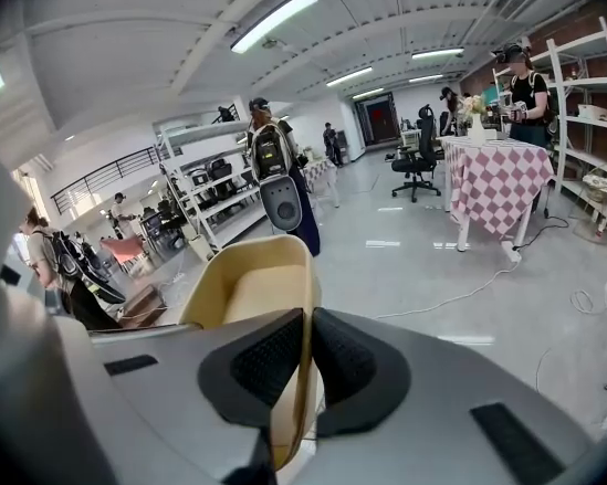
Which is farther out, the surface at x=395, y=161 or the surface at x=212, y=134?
the surface at x=212, y=134

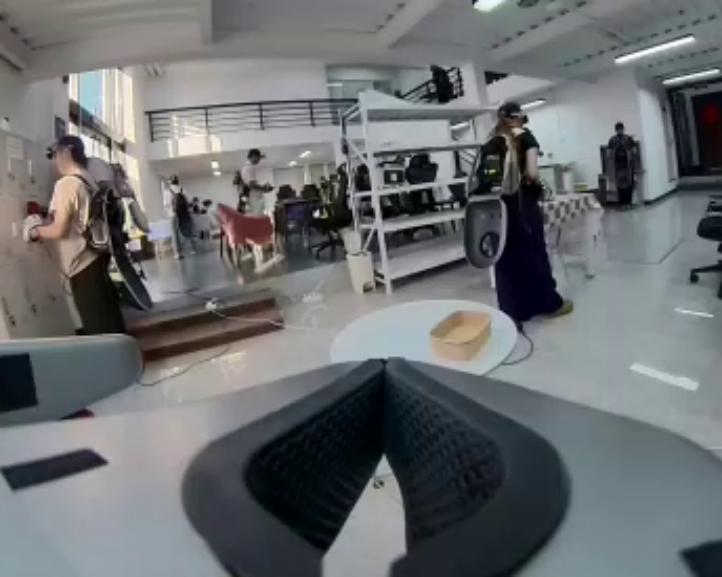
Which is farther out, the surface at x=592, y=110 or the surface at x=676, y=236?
the surface at x=592, y=110

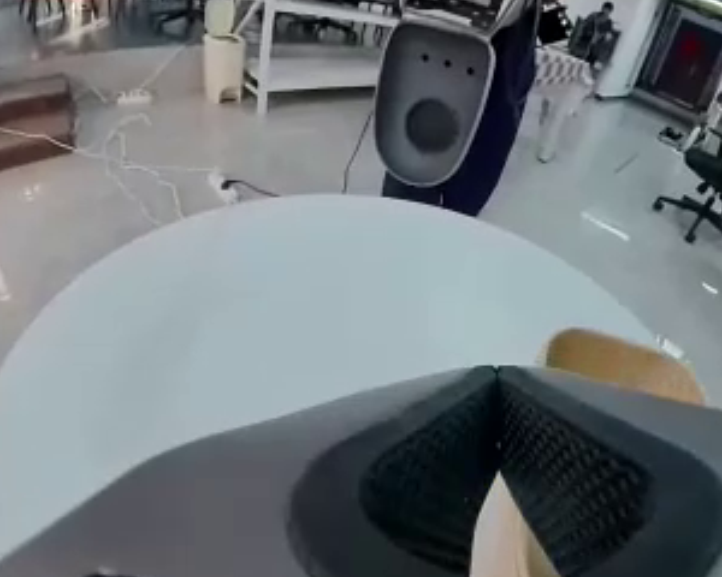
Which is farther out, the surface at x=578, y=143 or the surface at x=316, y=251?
the surface at x=578, y=143

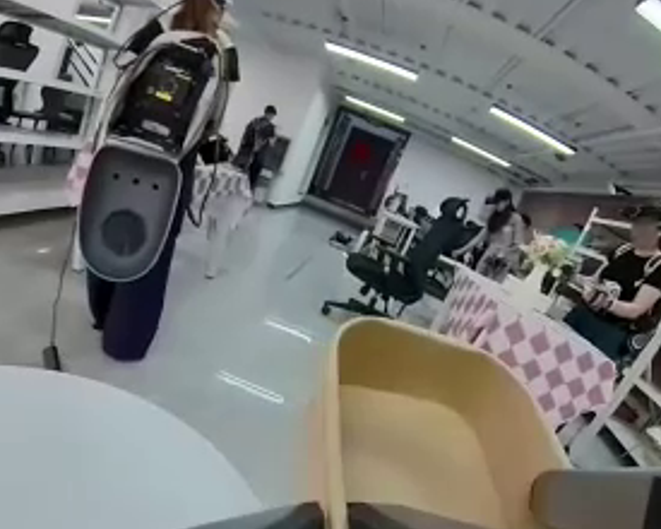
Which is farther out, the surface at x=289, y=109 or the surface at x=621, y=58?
the surface at x=289, y=109

